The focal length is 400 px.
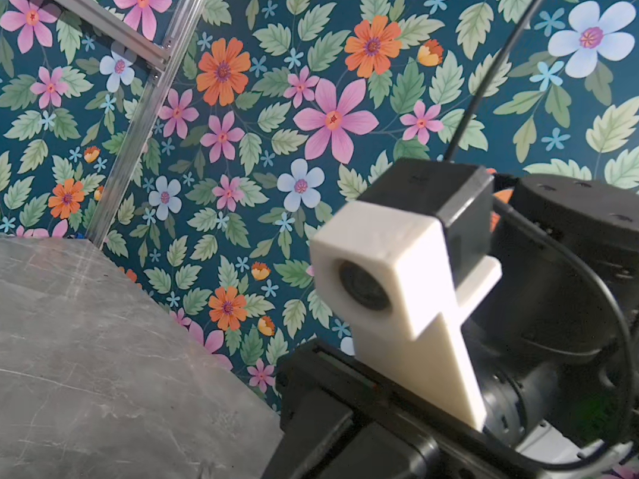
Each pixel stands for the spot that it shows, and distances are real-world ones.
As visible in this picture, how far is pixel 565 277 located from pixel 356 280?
0.314ft

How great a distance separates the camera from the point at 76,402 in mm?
424

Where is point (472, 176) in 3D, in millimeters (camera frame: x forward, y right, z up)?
(123, 38, 15)

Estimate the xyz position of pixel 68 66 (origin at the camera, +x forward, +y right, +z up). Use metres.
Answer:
(0.634, -0.429, 0.282)

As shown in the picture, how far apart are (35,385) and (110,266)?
39.5 cm

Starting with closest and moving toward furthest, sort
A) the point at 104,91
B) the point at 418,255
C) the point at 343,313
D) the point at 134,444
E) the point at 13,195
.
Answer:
the point at 418,255 < the point at 343,313 < the point at 134,444 < the point at 13,195 < the point at 104,91

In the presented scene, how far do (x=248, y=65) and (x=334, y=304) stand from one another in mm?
742

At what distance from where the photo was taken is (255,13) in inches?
31.04

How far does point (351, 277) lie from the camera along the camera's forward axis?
129mm

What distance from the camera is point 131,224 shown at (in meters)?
0.85

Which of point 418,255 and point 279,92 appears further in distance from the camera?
point 279,92

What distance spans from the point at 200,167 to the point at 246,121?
127 mm

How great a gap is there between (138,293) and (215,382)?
24.5 cm

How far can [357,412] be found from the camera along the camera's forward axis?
15.3 cm

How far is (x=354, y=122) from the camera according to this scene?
0.74m

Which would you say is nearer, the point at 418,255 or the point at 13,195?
the point at 418,255

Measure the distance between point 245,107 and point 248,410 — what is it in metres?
0.53

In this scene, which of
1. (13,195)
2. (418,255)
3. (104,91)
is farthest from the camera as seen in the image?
(104,91)

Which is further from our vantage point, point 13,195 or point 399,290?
point 13,195

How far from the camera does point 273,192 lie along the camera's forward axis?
2.547ft

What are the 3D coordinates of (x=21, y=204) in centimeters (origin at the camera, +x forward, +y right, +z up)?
(65.5, -55.9, 6.9)

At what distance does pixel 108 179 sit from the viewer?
2.729 feet

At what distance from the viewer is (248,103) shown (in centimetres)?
78.8
